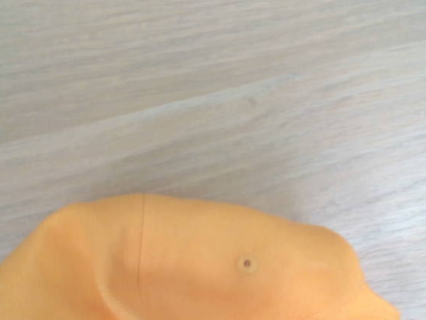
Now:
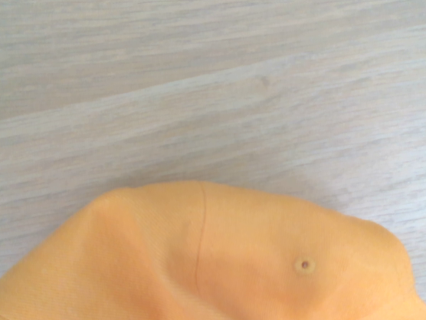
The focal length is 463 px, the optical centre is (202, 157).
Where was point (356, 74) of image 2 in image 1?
[339, 92]
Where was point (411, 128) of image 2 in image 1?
[393, 142]
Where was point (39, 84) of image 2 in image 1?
[40, 109]
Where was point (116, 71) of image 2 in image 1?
[112, 96]
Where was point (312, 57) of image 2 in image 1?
[296, 77]
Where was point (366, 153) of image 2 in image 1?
[352, 167]
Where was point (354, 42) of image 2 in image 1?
[335, 63]
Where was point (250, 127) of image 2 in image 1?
[240, 144]
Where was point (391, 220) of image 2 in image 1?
[379, 231]
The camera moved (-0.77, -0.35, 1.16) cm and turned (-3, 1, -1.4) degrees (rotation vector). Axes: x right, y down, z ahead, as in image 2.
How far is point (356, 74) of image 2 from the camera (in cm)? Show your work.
In image 1: (339, 92)
Lens distortion: small
Without the rotation = (339, 92) rotated by (3, -1, 1.4) degrees = (333, 71)
Disparity in x = 333 - 356 = -23 px
Pixels from centre = 333 - 202 = 131 px
Depth = (focal length * move right - pixels from centre * move ahead) / disparity = (463 * (-0.77) - 131 * 1.16) / (-23) = (-356.51 - 151.96) / (-23) = -508.47 / (-23) = 22.1 cm
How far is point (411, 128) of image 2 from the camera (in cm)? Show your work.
In image 1: (393, 142)
Lens distortion: small
Without the rotation = (393, 142) rotated by (3, -1, 1.4) degrees = (385, 122)
Disparity in x = 385 - 411 = -26 px
Pixels from centre = 385 - 202 = 183 px
Depth = (focal length * move right - pixels from centre * move ahead) / disparity = (463 * (-0.77) - 183 * 1.16) / (-26) = (-356.51 - 212.28) / (-26) = -568.79 / (-26) = 21.9 cm
